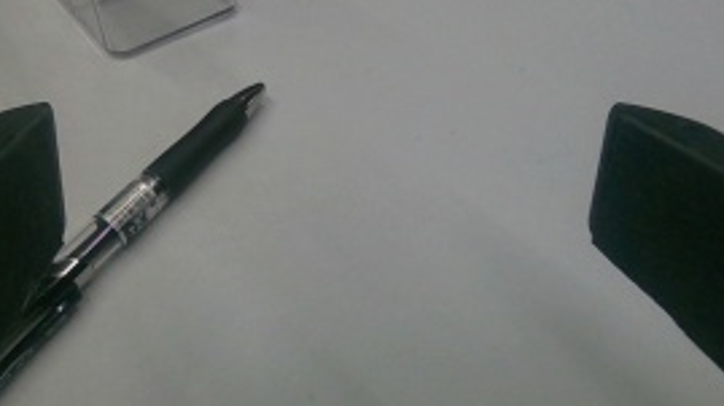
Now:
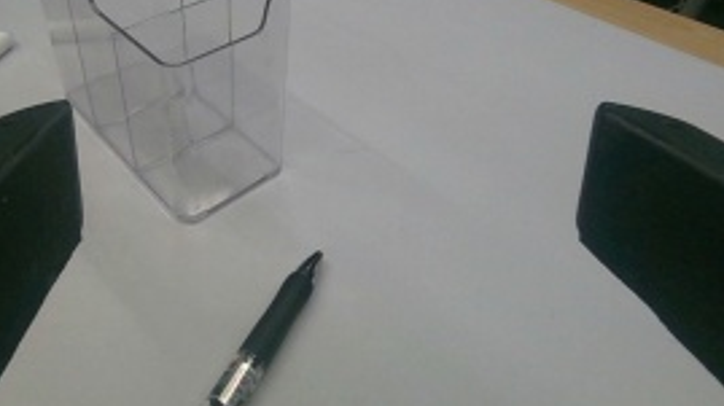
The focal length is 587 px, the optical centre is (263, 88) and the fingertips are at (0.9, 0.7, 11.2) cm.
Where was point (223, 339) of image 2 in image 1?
[131, 168]
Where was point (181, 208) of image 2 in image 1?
[113, 44]
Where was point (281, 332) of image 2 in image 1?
[199, 160]
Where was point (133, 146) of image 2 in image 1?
out of view
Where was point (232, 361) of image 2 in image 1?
[131, 182]
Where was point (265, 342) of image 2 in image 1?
[175, 168]
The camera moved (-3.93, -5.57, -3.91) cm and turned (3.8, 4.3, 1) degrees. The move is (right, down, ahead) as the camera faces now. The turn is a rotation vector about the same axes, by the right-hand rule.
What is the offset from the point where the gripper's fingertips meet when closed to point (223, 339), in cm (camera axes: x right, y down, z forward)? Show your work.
In image 1: (131, 168)
Lens distortion: small
Corrected for the turn = (131, 168) rotated by (-3.8, -4.3, -1) degrees = (84, 213)
Parallax in x = 84 - 223 = -139 px
Pixels from centre = 84 - 263 = -179 px
Depth = (focal length · move right - pixels from centre · move ahead) / parallax = (587 · (-3.93) - (-179) · (-3.91)) / (-139) = (-2306.91 - 699.89) / (-139) = -3006.8 / (-139) = 21.6 cm
Right of the camera = (x - centre x) · depth / focal length = (223 - 263) · 21.6 / 587 = -1.5 cm
Down from the camera = (y - centre y) · depth / focal length = (339 - 88) · 21.6 / 587 = 9.2 cm
Offset = (right, down, depth) - fingertips = (-1.5, 9.2, 21.6) - (0.9, 0.7, 11.2) = (-2.4, 8.5, 10.4) cm
Between the fingers? no
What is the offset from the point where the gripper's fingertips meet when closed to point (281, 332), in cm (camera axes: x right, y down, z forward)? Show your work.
In image 1: (199, 160)
Lens distortion: small
Corrected for the turn = (199, 160) rotated by (-3.8, -4.3, -1) degrees = (155, 202)
Parallax in y = 202 - 332 = -130 px
Pixels from centre = 202 - 88 = 114 px
Depth = (focal length · move down - pixels from centre · move ahead) / parallax = (587 · (-5.57) - 114 · (-3.91)) / (-130) = (-3269.59 - (-445.74)) / (-130) = -2823.85 / (-130) = 21.7 cm
Right of the camera = (x - centre x) · depth / focal length = (281 - 263) · 21.7 / 587 = 0.7 cm
Down from the camera = (y - centre y) · depth / focal length = (332 - 88) · 21.7 / 587 = 9.0 cm
Offset = (right, down, depth) - fingertips = (0.7, 9.0, 21.7) - (0.9, 0.7, 11.2) = (-0.2, 8.3, 10.5) cm
Between the fingers? no
